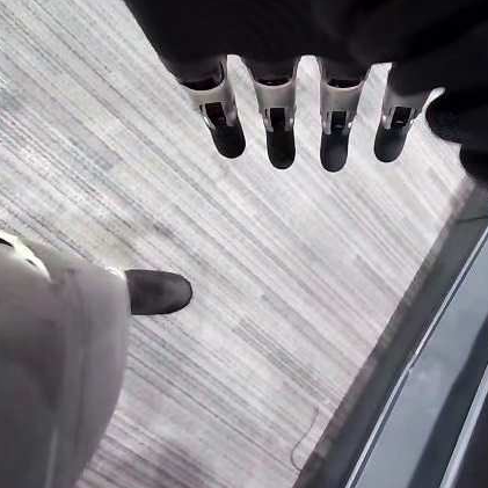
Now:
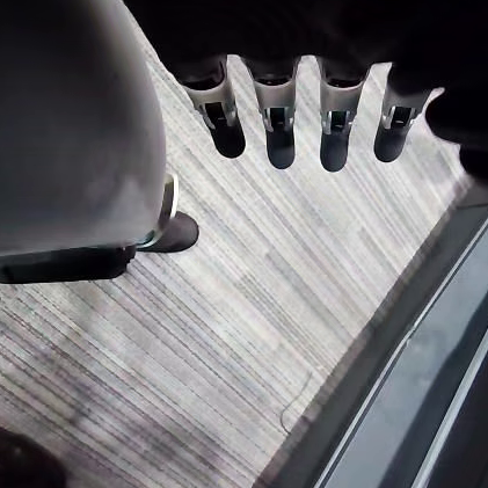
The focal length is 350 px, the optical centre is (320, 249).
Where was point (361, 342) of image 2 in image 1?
[367, 371]
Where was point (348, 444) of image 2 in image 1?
[356, 482]
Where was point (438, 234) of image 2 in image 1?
[438, 251]
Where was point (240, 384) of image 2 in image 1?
[247, 427]
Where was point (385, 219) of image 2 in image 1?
[380, 244]
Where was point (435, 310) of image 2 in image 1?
[436, 334]
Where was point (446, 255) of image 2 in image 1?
[446, 274]
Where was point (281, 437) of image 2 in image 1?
[293, 476]
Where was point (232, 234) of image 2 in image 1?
[226, 281]
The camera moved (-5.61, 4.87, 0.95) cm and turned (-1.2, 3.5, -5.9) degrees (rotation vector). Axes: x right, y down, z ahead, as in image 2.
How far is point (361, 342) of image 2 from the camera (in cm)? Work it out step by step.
In image 1: (367, 371)
Lens distortion: small
Corrected for the turn = (367, 371) rotated by (1.2, -3.5, 5.9) degrees = (333, 365)
Shift in x = 333 − 361 = -28 px
Pixels from centre = 333 − 320 = 13 px
Depth = (focal length × move right − pixels from centre × move ahead) ÷ shift = (350 × (-5.61) − 13 × 0.95) ÷ (-28) = (-1963.5 − 12.35) ÷ (-28) = -1975.85 ÷ (-28) = 70.6 cm
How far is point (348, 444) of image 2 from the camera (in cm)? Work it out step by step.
In image 1: (356, 482)
Lens distortion: small
Corrected for the turn = (356, 482) rotated by (1.2, -3.5, 5.9) degrees = (311, 472)
Shift in x = 311 − 348 = -37 px
Pixels from centre = 311 − 320 = -9 px
Depth = (focal length × move right − pixels from centre × move ahead) ÷ shift = (350 × (-5.61) − (-9) × 0.95) ÷ (-37) = (-1963.5 − (-8.55)) ÷ (-37) = -1954.95 ÷ (-37) = 52.8 cm
